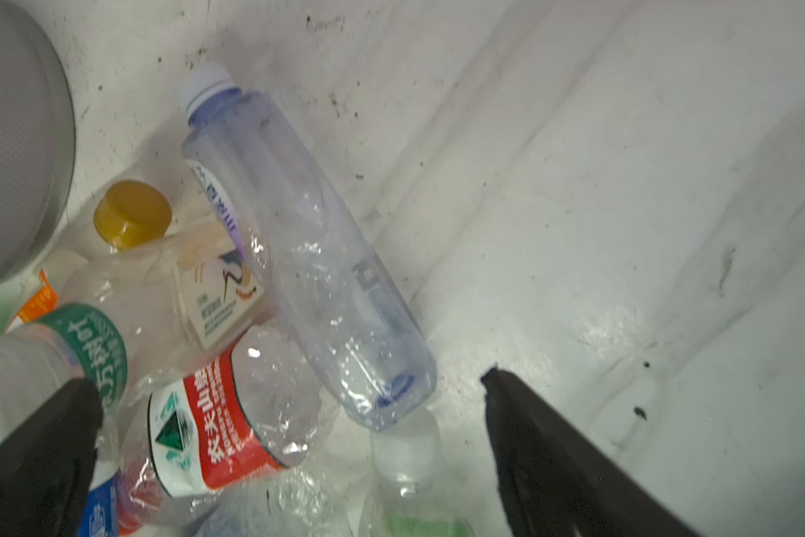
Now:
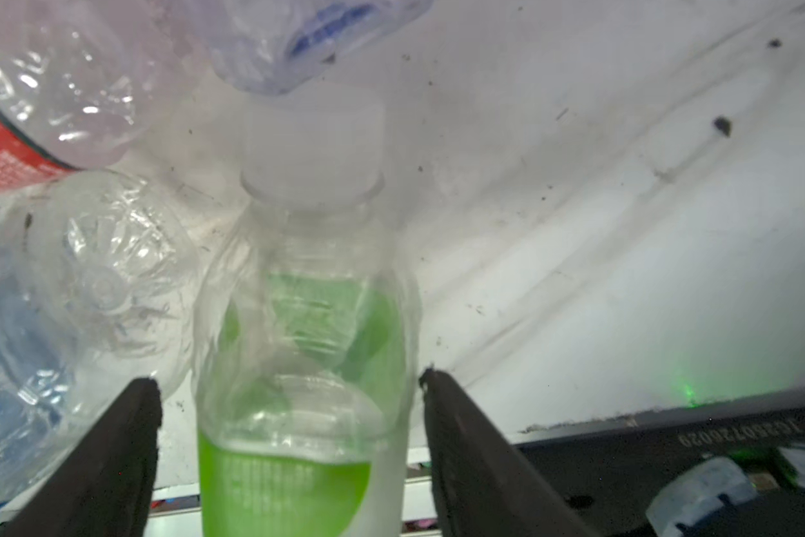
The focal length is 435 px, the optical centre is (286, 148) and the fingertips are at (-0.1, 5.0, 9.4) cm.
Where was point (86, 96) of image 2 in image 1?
[297, 435]
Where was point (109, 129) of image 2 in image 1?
[305, 449]
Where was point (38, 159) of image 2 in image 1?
[277, 465]
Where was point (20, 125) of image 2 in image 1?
[274, 452]
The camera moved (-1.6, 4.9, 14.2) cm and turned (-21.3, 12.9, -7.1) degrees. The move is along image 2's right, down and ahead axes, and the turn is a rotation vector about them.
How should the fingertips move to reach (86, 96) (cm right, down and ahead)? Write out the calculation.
Match in image 1: (297, 435)
Lens distortion: small, but non-square pixels can throw off triangulation
Depth by eye: about 8.5 cm
Right of the camera = (x - centre x) * depth / focal length = (86 - 286) * 8.5 / 435 = -3.9 cm
Down from the camera = (y - centre y) * depth / focal length = (96 - 148) * 8.5 / 435 = -1.0 cm
Offset = (right, down, depth) - fingertips = (-3.9, -1.0, 8.5) - (-0.1, 5.0, 9.4) = (-3.8, -6.0, -0.9) cm
Would closing now pinch that exact spot? no
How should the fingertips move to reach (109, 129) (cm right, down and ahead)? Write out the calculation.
Match in image 1: (305, 449)
Lens distortion: small, but non-square pixels can throw off triangulation
Depth by eye: about 9.0 cm
Right of the camera = (x - centre x) * depth / focal length = (109 - 286) * 9.0 / 435 = -3.7 cm
Down from the camera = (y - centre y) * depth / focal length = (129 - 148) * 9.0 / 435 = -0.4 cm
Offset = (right, down, depth) - fingertips = (-3.7, -0.4, 9.0) - (-0.1, 5.0, 9.4) = (-3.6, -5.4, -0.4) cm
Would closing now pinch that exact spot? no
